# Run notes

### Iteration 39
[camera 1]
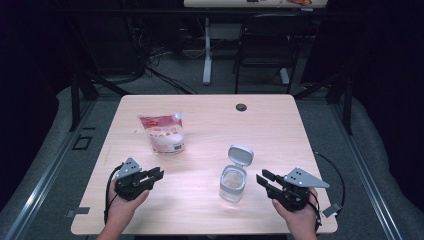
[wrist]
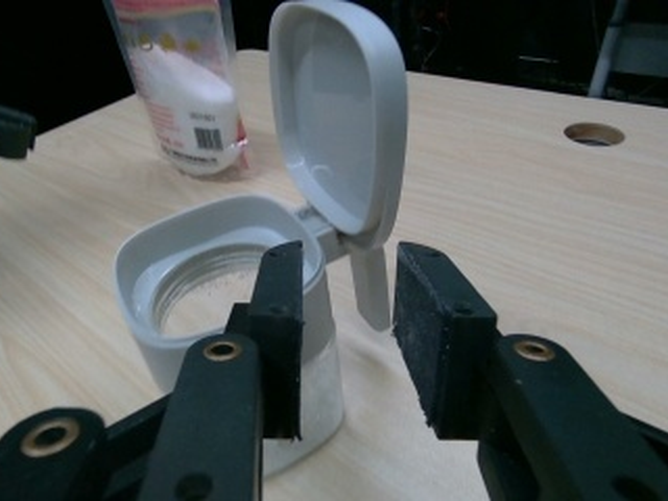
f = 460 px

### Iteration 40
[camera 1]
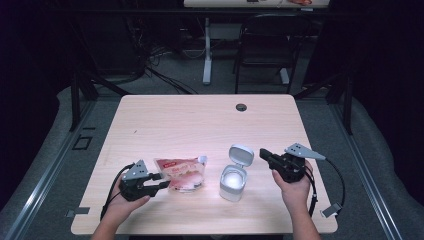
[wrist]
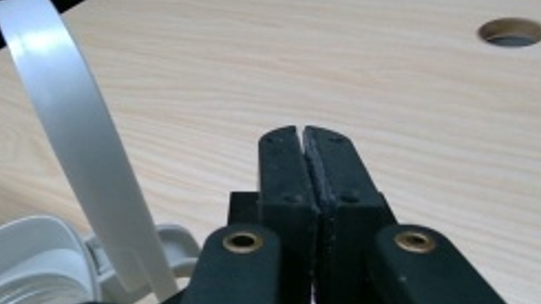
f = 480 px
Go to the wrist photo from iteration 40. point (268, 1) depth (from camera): 52.8 cm.
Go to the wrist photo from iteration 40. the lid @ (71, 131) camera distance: 8.9 cm.
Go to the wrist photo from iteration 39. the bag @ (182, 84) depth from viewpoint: 36.1 cm.
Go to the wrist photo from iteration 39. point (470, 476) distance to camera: 20.2 cm.
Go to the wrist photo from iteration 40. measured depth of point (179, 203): 30.9 cm.
